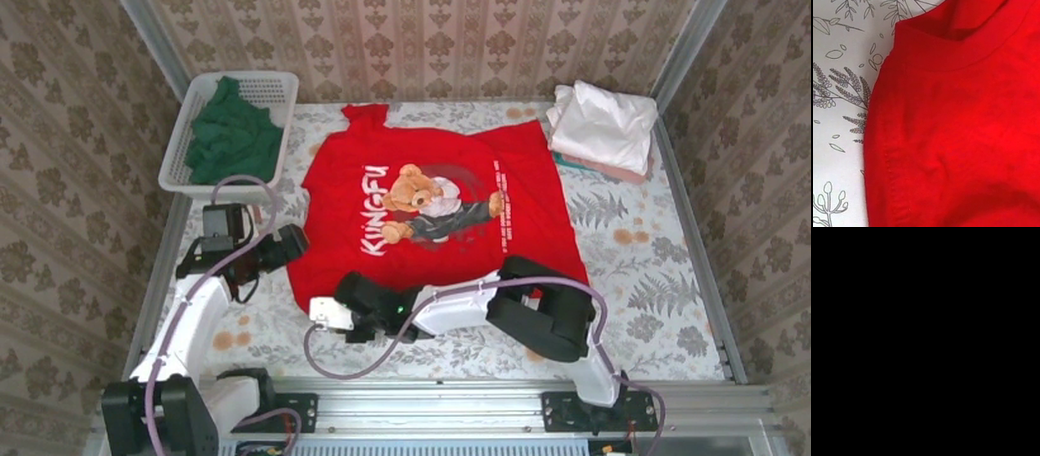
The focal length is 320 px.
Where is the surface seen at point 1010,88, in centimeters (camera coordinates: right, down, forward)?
(5.5, -1.7, 20.7)

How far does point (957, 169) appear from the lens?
19.3 cm

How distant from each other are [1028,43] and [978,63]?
44mm

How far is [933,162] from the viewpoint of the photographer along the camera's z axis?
186mm

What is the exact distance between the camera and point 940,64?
0.184 m

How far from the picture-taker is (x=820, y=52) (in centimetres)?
17.2

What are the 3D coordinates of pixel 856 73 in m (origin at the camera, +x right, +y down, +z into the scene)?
(-0.039, -0.022, 0.178)

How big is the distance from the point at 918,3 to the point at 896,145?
0.086m

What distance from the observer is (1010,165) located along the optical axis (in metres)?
0.207

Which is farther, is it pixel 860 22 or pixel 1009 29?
pixel 1009 29

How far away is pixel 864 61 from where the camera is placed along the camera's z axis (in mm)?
180

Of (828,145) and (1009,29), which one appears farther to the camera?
(1009,29)

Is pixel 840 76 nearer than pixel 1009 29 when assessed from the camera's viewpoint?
Yes

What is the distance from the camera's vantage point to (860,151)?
0.588 ft

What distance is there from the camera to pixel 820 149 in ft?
0.564

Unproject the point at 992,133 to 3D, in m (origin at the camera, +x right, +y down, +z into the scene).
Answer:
(0.042, 0.013, 0.203)

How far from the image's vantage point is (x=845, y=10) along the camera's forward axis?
6.92 inches

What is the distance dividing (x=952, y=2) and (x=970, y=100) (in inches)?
2.42

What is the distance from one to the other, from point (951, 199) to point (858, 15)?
11.9 centimetres

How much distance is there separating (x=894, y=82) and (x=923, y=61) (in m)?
0.021

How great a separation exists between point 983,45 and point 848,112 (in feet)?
0.296
